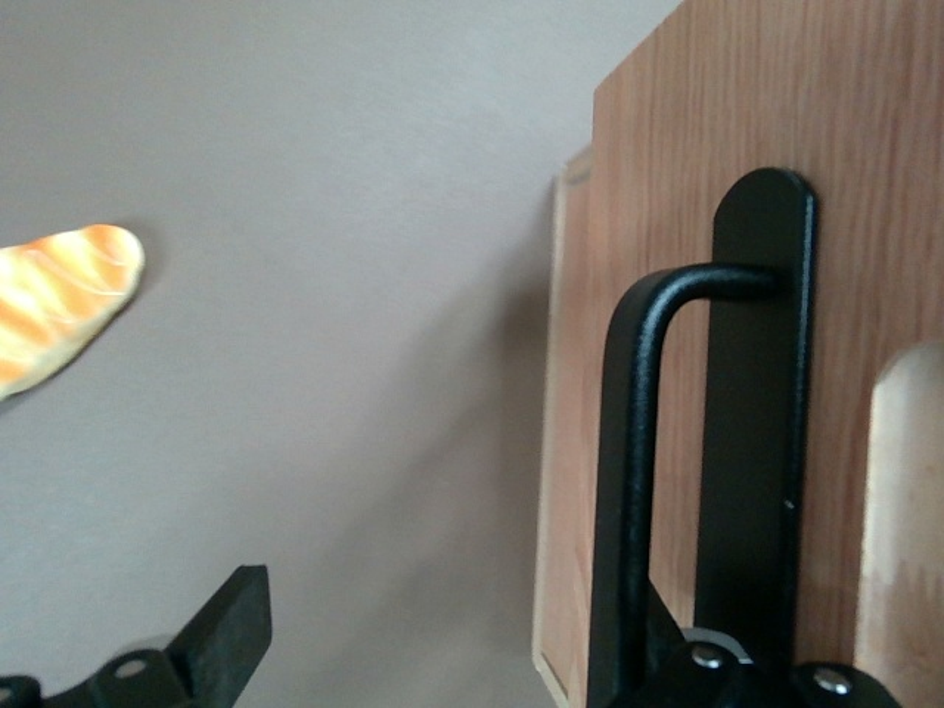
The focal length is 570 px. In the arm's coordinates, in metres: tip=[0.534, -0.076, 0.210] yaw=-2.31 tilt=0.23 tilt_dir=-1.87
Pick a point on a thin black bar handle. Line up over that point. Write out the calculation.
Thin black bar handle: at (651, 303)
Spot straight below the gripper: (389, 425)
Gap right in the image ≈ 0.039 m
Gap up in the image ≈ 0.068 m
Image right, in the arm's axes = (cos(yaw), sin(yaw)) = (cos(-2.31), sin(-2.31)) = (-0.674, -0.739)
Image up, in the arm's axes = (-sin(yaw), cos(yaw)) = (0.739, -0.674)
Move = gap right × image right + gap up × image up = 0.039 × (-0.674, -0.739) + 0.068 × (0.739, -0.674) = (0.024, -0.075) m
New position = tip + move = (0.534, -0.076) + (0.024, -0.075) = (0.558, -0.151) m
Length of the move = √(0.024² + (-0.075)²) = 0.079 m
Lined up before the move (within 0.02 m)? 0.079 ≥ 0.02, so no
